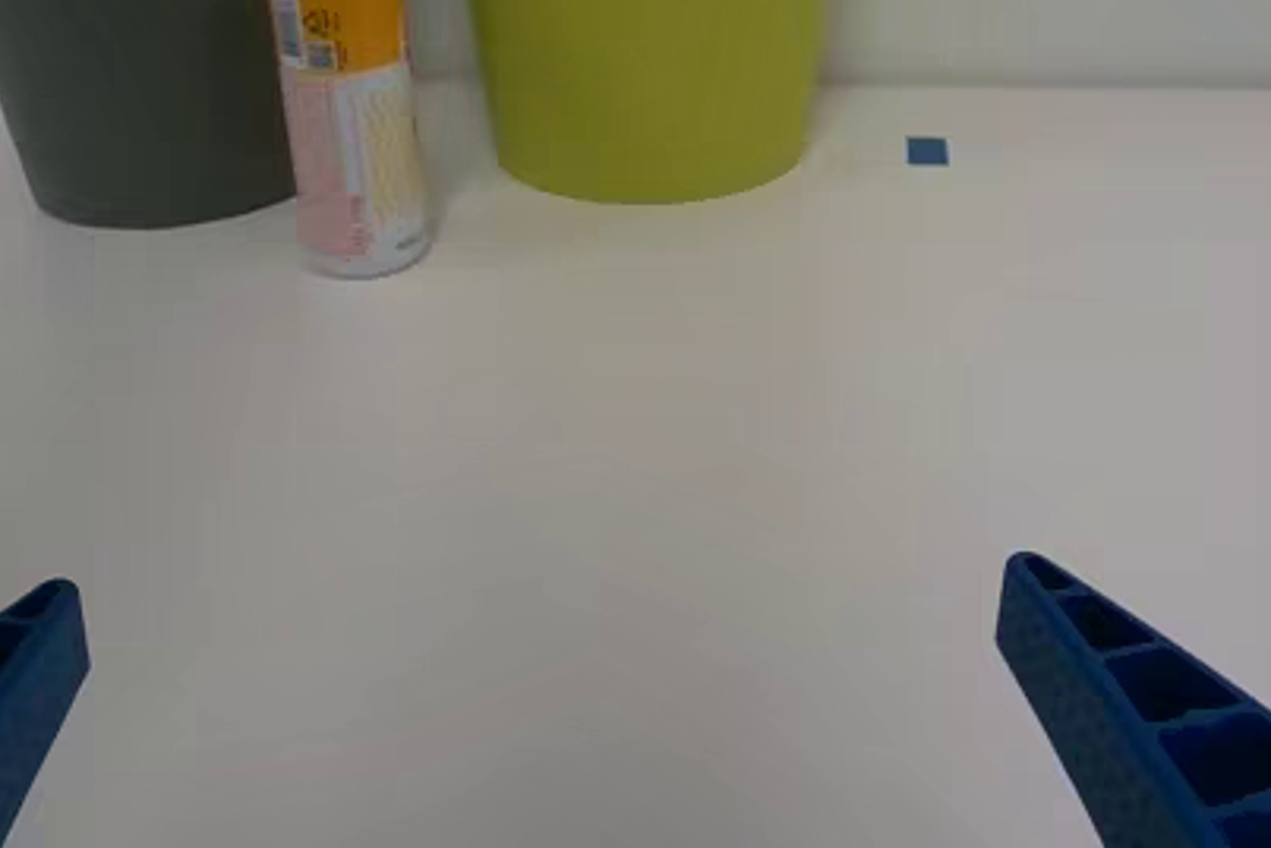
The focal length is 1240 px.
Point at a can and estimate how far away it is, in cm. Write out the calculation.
Pixel: (342, 23)
Opposite edges: (283, 110), (412, 95)
Apparent size = sqrt((412 - 283)^2 + (110 - 95)^2) = 130 px
Real size ≈ 5.0 cm
Distance = focal length * real size / apparent size = 1240 * 5.0 / 130 = 47.7 cm
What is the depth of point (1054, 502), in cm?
35.4
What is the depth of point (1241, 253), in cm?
48.5
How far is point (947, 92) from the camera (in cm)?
67.7
